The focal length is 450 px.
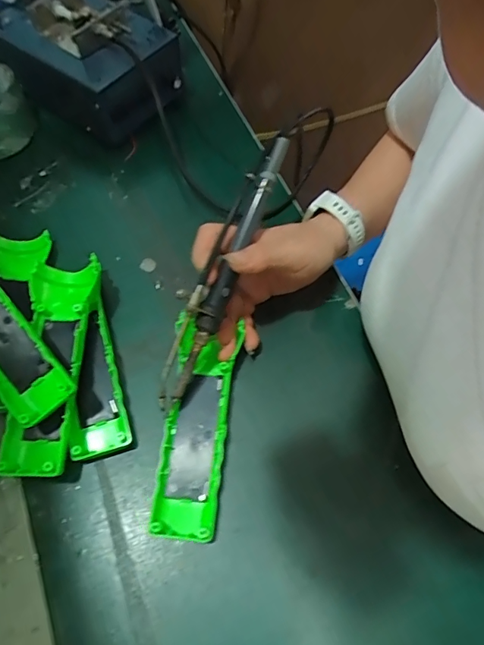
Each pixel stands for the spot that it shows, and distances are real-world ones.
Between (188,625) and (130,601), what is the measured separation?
4.0 centimetres

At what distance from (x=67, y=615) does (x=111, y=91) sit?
16.49 inches

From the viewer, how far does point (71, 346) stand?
33.9 centimetres

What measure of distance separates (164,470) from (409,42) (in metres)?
0.758

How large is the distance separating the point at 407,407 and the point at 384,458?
63 mm

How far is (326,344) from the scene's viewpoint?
0.379 m

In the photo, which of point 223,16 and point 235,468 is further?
point 223,16

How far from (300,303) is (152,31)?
0.305 m

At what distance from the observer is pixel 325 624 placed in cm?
28.7

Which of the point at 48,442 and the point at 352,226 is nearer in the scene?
the point at 48,442

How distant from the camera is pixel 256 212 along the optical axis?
32.2cm

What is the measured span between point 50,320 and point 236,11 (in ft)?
1.520

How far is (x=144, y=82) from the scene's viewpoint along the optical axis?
1.422 feet

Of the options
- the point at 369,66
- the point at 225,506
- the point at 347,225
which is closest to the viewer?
the point at 225,506

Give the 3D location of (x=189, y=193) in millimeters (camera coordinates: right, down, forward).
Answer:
(-53, -129, 451)

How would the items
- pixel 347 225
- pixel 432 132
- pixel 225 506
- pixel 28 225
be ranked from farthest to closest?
pixel 28 225
pixel 347 225
pixel 225 506
pixel 432 132

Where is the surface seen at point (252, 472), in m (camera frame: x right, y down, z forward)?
(0.008, 0.110, 0.330)

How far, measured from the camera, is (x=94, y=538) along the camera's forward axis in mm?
309

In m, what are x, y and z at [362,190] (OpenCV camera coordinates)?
(0.108, -0.118, 0.401)

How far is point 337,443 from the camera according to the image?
34.3 centimetres

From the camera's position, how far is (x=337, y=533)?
31.3 centimetres

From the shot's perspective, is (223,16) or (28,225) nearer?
(28,225)

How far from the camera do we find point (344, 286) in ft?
1.310
